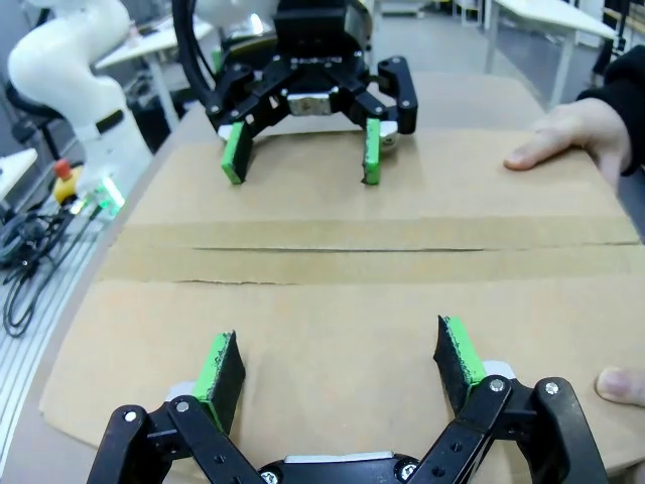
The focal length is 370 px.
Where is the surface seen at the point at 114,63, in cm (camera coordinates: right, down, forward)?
(-103.1, -92.2, 143.9)

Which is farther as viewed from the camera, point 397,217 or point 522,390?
point 397,217

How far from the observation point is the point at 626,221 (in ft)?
0.53

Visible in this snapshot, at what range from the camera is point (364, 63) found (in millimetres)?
242

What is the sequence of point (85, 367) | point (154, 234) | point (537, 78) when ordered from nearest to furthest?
point (85, 367), point (154, 234), point (537, 78)

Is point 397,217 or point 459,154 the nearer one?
point 397,217

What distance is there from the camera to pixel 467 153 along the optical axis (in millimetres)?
229

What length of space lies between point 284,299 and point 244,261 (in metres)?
0.03

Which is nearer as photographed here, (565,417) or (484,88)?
(565,417)

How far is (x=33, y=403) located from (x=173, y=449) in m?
0.29

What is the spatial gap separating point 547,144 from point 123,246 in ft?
0.95

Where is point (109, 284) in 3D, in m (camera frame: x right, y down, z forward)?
(-0.118, 0.019, 0.178)

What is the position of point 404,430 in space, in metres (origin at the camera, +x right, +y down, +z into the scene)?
(0.028, 0.063, 0.116)

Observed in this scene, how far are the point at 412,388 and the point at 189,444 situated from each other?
0.08 meters

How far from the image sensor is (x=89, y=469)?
0.684 feet

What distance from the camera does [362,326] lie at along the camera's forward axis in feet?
0.48

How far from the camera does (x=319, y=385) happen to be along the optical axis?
0.13m

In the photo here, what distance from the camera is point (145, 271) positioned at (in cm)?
18.1

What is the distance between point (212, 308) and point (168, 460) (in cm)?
7.9

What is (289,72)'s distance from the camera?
0.798ft

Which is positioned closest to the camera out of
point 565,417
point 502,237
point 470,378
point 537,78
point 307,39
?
point 565,417

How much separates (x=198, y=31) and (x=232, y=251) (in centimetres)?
165.9

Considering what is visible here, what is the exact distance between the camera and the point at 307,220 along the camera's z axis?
19.4 centimetres
